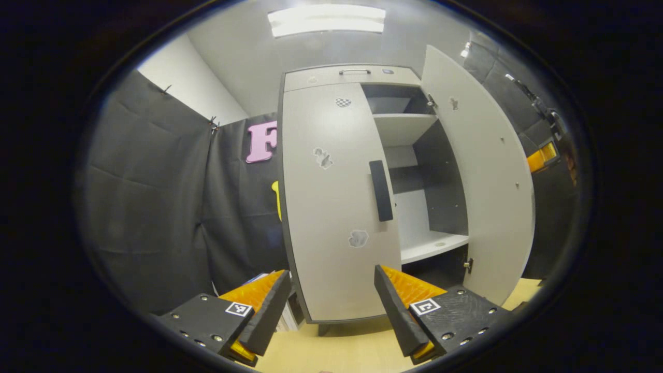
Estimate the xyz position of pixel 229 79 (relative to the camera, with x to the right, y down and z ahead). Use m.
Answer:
(-1.495, -1.833, 1.577)

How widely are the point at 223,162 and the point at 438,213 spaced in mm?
1339

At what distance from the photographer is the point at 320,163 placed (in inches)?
16.27

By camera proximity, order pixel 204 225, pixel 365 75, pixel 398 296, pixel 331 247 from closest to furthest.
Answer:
pixel 398 296 < pixel 331 247 < pixel 365 75 < pixel 204 225

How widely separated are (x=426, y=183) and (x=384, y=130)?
0.31 metres

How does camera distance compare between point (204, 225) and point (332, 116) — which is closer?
point (332, 116)

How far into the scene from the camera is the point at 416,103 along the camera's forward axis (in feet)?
1.69

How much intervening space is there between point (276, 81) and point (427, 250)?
274.1 cm

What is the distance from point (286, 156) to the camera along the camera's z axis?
425 mm

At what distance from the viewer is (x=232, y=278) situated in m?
0.84

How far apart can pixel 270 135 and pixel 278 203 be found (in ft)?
1.88

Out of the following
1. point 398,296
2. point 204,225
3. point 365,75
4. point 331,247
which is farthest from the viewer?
point 204,225

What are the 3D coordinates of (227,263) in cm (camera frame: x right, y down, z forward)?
(-69.7, 57.6, 86.0)

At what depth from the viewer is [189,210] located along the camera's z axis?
30.16 inches

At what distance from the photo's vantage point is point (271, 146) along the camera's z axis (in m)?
1.08

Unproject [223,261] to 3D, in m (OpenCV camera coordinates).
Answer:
(-0.729, 0.563, 0.857)

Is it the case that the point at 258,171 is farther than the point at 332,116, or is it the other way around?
the point at 258,171

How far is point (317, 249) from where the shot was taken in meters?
0.37

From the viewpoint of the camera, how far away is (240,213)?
955 mm

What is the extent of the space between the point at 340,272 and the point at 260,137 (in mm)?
1138

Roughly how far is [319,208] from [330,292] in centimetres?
25.3

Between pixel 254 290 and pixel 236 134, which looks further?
pixel 236 134

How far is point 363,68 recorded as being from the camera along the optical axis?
48.2cm
